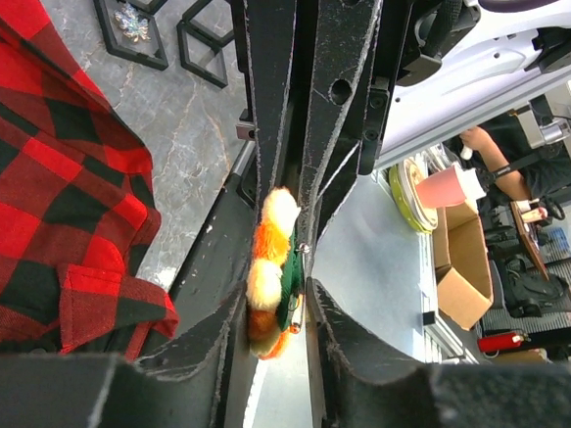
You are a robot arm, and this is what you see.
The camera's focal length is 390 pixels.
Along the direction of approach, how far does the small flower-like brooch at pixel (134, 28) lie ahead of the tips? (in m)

0.350 metres

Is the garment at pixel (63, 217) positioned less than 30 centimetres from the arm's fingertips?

yes

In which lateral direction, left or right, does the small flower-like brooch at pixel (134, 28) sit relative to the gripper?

left

